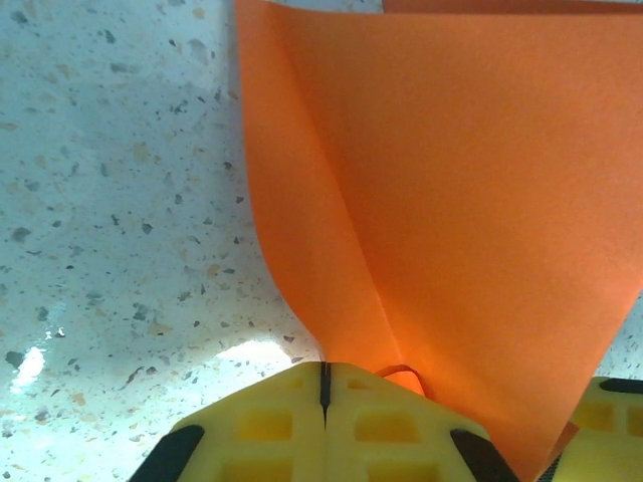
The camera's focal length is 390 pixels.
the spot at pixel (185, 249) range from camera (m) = 0.09
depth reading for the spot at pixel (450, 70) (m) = 0.07
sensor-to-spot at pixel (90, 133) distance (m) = 0.08
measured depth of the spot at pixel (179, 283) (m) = 0.10
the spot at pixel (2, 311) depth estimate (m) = 0.08
